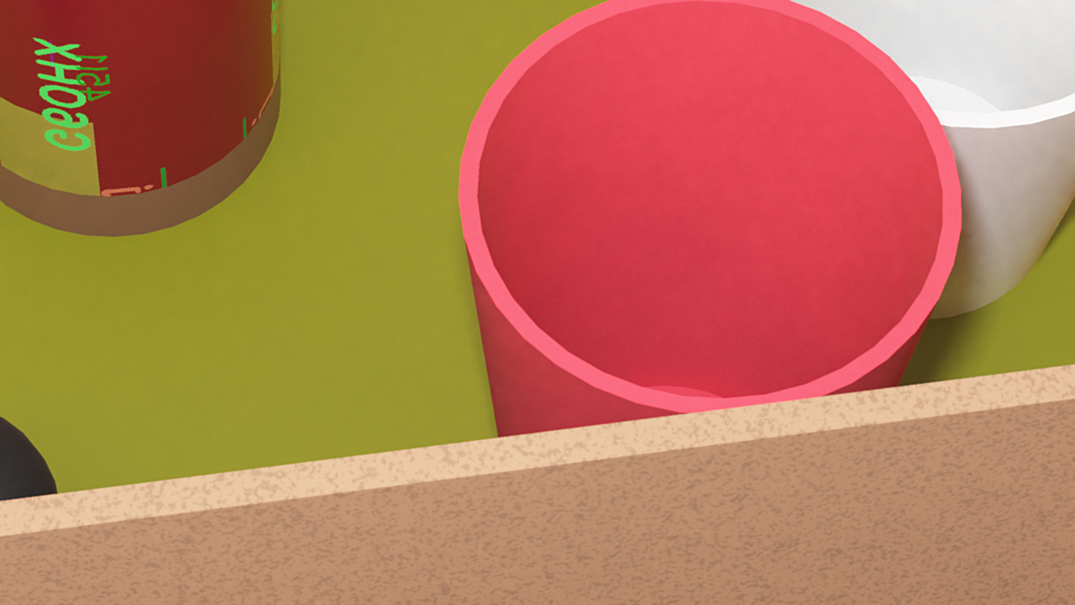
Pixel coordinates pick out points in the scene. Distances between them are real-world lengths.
Pixel (486, 289) from pixel (694, 14), distance?
roughly 6.6 cm
Tell me the distance from the viewpoint to pixel (762, 174).
roughly 73.4 cm
Next: depth of pixel (1030, 29) minus depth of pixel (486, 289).
roughly 13.2 cm
Depth estimate for the cup at (701, 214), please.
roughly 74.7 cm
For this image, determine the depth of pixel (694, 14).
roughly 70.4 cm
How far is pixel (259, 456) from me, looking through this camera?
roughly 78.3 cm
What depth does the camera see pixel (696, 343) at?
roughly 77.8 cm
